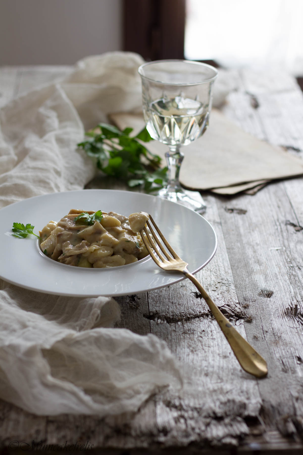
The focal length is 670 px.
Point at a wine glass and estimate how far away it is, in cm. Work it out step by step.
Location: (176, 113)
Edge pixels: (176, 60), (180, 203)
Span in pixels = sqrt((180 - 176)^2 + (203 - 60)^2) = 143 px
True span ≈ 15.8 cm
Distance = focal length * true span / span in pixels = 670 * 15.8 / 143 = 74.0 cm
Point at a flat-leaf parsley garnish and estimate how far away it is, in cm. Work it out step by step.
Location: (126, 157)
Edge pixels: (86, 132), (167, 182)
Span in pixels = sqrt((167 - 86)^2 + (182 - 132)^2) = 95 px
True span ≈ 11.5 cm
Distance = focal length * true span / span in pixels = 670 * 11.5 / 95 = 81.1 cm
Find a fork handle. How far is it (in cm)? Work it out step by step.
Location: (233, 336)
Edge pixels: (185, 269), (262, 377)
Span in pixels = sqrt((262 - 185)^2 + (377 - 269)^2) = 133 px
True span ≈ 10.3 cm
Distance = focal length * true span / span in pixels = 670 * 10.3 / 133 = 51.9 cm
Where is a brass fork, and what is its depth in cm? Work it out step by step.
Location: (224, 324)
Edge pixels: (145, 225), (264, 376)
Span in pixels = sqrt((264 - 145)^2 + (376 - 225)^2) = 192 px
True span ≈ 15.0 cm
Distance = focal length * true span / span in pixels = 670 * 15.0 / 192 = 52.3 cm
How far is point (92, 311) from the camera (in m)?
0.551
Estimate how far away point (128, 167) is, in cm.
81.3
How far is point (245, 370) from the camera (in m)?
0.520
